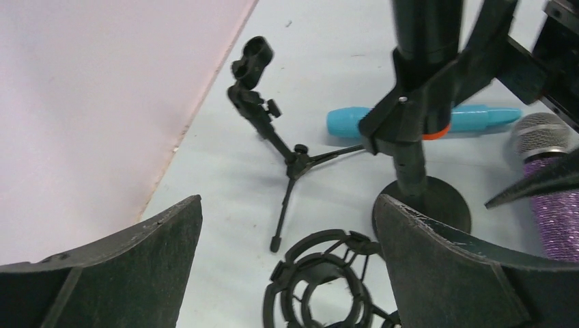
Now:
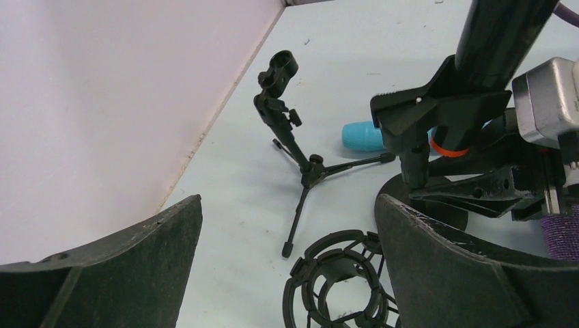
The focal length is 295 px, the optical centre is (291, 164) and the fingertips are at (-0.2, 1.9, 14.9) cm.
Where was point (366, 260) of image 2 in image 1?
[347, 264]
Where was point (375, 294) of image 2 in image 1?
[357, 301]
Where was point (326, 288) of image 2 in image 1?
[308, 291]
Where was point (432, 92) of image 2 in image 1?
[407, 87]
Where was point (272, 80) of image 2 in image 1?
[246, 69]
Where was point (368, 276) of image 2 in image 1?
[349, 282]
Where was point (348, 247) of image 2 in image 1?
[328, 250]
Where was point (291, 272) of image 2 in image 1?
[272, 276]
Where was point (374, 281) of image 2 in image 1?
[355, 288]
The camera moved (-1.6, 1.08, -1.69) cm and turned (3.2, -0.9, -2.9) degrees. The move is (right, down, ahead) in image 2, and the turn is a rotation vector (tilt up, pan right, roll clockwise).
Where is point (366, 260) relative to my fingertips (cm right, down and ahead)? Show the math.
Same point in image 1: (347, 264)
Lens distortion: small
With the camera's turn undone = (347, 264) rotated by (-3.2, 0.9, 2.9) degrees = (347, 286)
Disparity in y = 286 - 260 = 26 px
Pixels from centre = 286 - 164 = 122 px
Depth = (focal length * move down - pixels from centre * move ahead) / disparity = (295 * 1.08 - 122 * (-1.69)) / 26 = (318.6 - (-206.18)) / 26 = 524.78 / 26 = 20.2 cm
Right of the camera = (x - centre x) * depth / focal length = (366 - 291) * 20.2 / 295 = 5.1 cm
Down from the camera = (y - centre y) * depth / focal length = (260 - 164) * 20.2 / 295 = 6.6 cm
From the fingertips = (right, down, depth) - fingertips = (5.1, 6.6, 20.2) - (-0.2, 1.9, 14.9) = (5.3, 4.7, 5.3) cm
If I closed now, would that point be between the fingertips? no
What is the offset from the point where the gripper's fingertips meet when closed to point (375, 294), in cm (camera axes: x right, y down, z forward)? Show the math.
Same point in image 1: (357, 301)
Lens distortion: small
With the camera's turn undone = (357, 301) rotated by (-3.2, 0.9, 2.9) degrees = (356, 326)
Disparity in y = 326 - 294 = 32 px
Pixels from centre = 326 - 164 = 162 px
Depth = (focal length * move down - pixels from centre * move ahead) / disparity = (295 * 1.08 - 162 * (-1.69)) / 32 = (318.6 - (-273.78)) / 32 = 592.38 / 32 = 18.5 cm
Right of the camera = (x - centre x) * depth / focal length = (375 - 291) * 18.5 / 295 = 5.3 cm
Down from the camera = (y - centre y) * depth / focal length = (294 - 164) * 18.5 / 295 = 8.2 cm
From the fingertips = (right, down, depth) - fingertips = (5.3, 8.2, 18.5) - (-0.2, 1.9, 14.9) = (5.5, 6.3, 3.6) cm
If I closed now, would that point be between the fingertips? no
